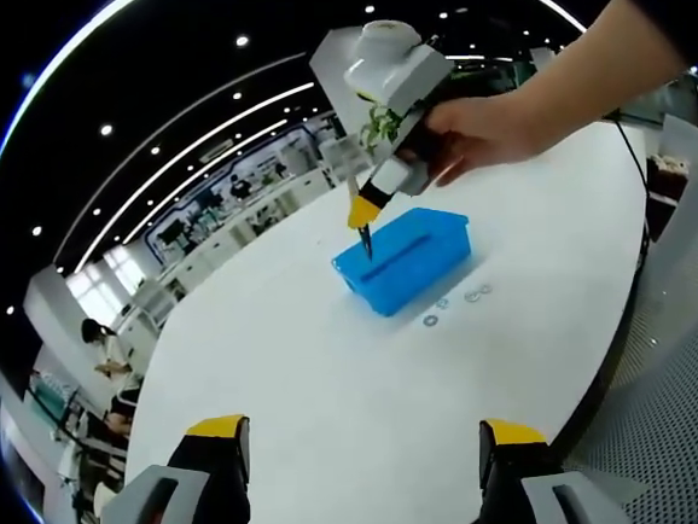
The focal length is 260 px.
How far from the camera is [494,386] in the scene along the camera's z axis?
0.542 feet

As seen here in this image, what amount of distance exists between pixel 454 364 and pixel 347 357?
0.122 m

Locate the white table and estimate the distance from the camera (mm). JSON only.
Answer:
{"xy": [327, 382], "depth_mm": 256}

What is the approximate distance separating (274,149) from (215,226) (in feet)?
6.541

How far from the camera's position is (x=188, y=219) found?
4.580 metres

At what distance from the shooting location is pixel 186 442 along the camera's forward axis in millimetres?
64

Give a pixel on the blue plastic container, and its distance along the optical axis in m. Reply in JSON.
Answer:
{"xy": [413, 277], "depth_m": 0.293}

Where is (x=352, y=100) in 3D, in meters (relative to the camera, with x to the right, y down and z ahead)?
(0.001, -2.187, 2.948)

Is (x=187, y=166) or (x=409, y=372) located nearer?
(x=409, y=372)

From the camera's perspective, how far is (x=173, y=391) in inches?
15.48

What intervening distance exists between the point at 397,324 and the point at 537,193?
374mm

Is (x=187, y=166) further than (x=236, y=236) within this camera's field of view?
Yes

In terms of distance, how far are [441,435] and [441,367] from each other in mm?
66

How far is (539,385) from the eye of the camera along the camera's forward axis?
143 mm

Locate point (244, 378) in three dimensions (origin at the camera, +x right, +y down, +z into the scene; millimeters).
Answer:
(-158, 166, 326)

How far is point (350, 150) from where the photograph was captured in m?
2.700

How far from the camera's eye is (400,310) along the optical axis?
297 millimetres

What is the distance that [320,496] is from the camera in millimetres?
145

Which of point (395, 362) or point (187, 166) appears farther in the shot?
point (187, 166)
